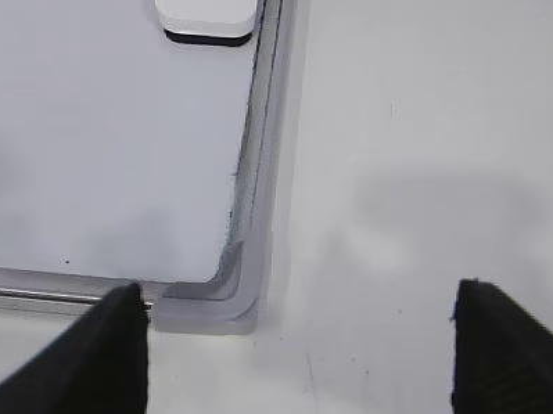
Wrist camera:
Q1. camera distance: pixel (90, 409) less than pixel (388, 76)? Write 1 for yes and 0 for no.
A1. 1

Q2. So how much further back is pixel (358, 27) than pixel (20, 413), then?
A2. Roughly 14.4 inches farther from the camera.

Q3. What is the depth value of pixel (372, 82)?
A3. Close to 16.6 inches.

